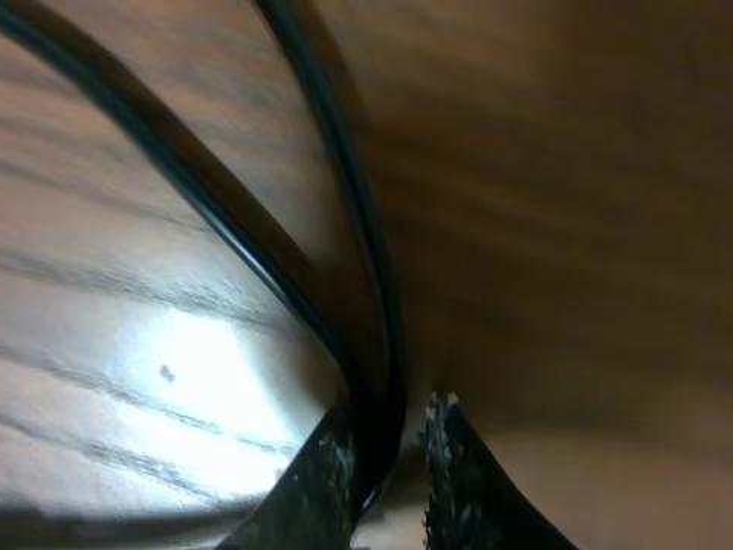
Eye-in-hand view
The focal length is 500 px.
[request] distance camera the surface at <122, 110>
A: 3.7 centimetres
B: 8.2 centimetres
C: 17.9 centimetres
[reply] B
[request] distance camera the surface at <423, 179>
A: 18.3 centimetres
B: 8.4 centimetres
[reply] B
[request] distance camera the surface at <695, 100>
A: 4.5 centimetres
B: 1.4 centimetres
C: 2.5 centimetres
D: 8.0 centimetres
[reply] D
[request] distance camera the surface at <214, 98>
A: 8.1 centimetres
B: 14.3 centimetres
C: 4.6 centimetres
D: 2.6 centimetres
[reply] A
[request] distance camera the surface at <69, 512>
A: 15.2 centimetres
B: 10.4 centimetres
[reply] B
[request] distance camera the surface at <727, 207>
A: 8.4 centimetres
B: 2.3 centimetres
C: 1.2 centimetres
D: 4.4 centimetres
[reply] A
